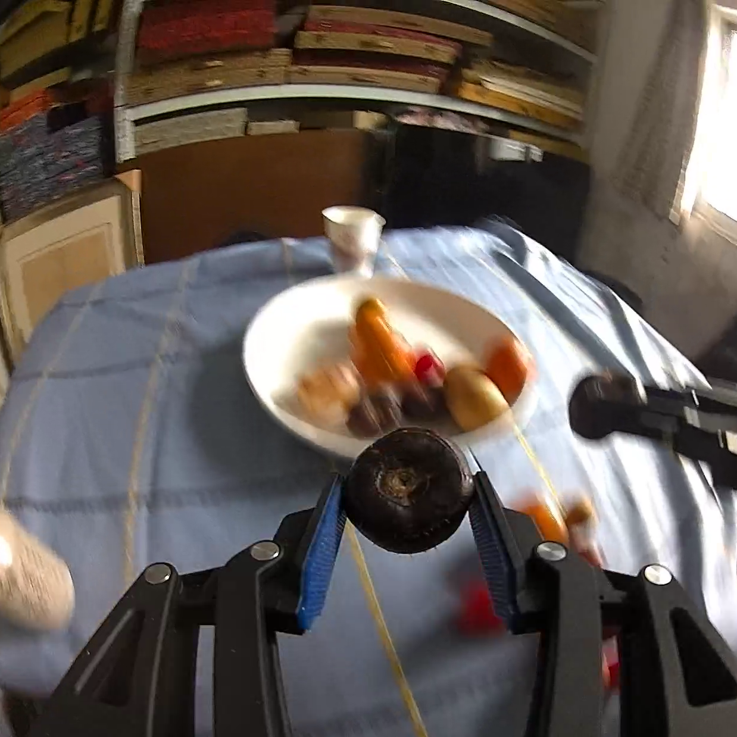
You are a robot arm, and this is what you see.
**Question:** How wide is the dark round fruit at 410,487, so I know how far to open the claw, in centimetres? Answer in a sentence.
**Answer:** The physical width of the dark round fruit at 410,487 comes out to 3.9 centimetres.

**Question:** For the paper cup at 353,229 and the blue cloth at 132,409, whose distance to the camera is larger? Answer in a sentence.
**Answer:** Seen from the camera, of the paper cup at 353,229 and the blue cloth at 132,409 the further one is the paper cup.

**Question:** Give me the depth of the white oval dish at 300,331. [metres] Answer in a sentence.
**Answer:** From the viewpoint of this photo, the white oval dish at 300,331 is 0.351 metres away.

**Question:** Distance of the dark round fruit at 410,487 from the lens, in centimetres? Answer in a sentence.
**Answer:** In camera coordinates, the dark round fruit at 410,487 has a depth of 11.2 centimetres.

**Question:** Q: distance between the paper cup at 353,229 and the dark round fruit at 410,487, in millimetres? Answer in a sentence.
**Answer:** Measured point to point, the paper cup at 353,229 and the dark round fruit at 410,487 are 401 millimetres apart.

